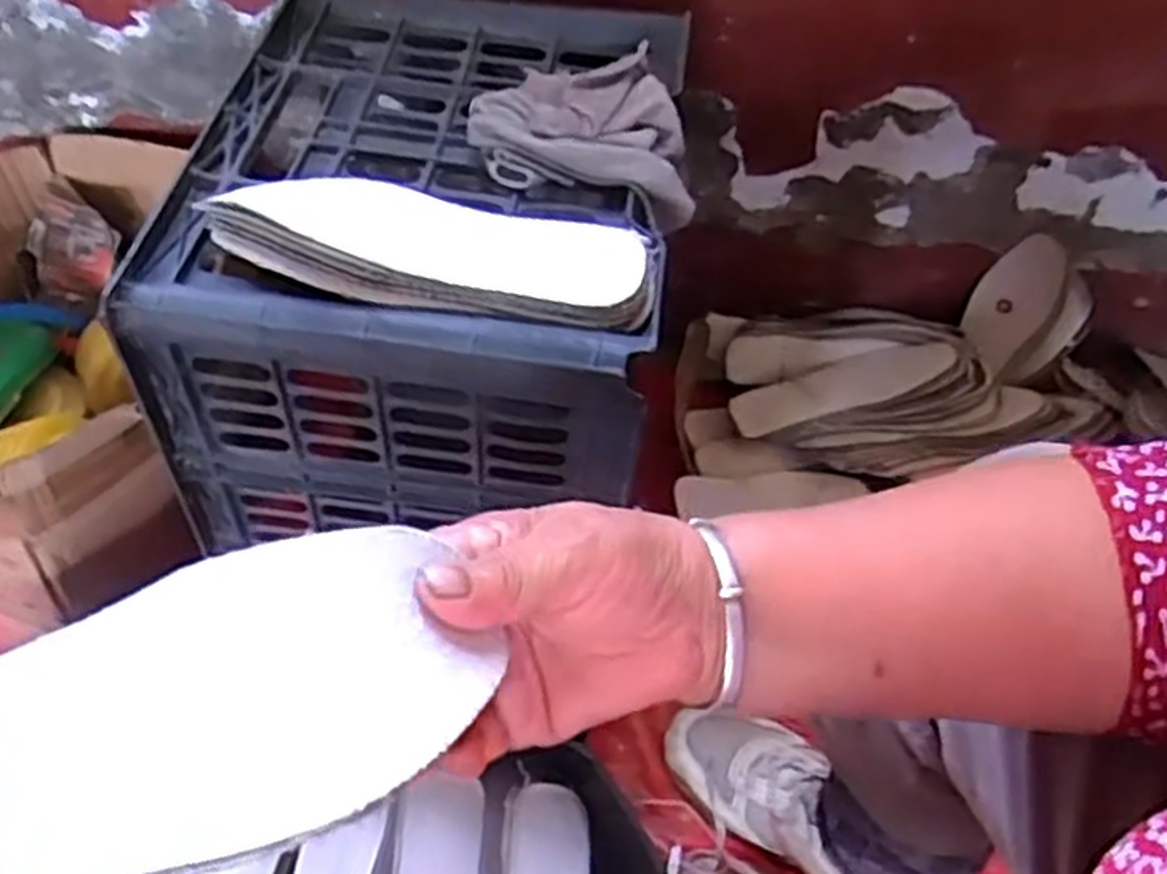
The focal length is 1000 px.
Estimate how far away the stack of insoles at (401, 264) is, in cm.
50.7
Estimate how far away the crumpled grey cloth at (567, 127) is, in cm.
59.2
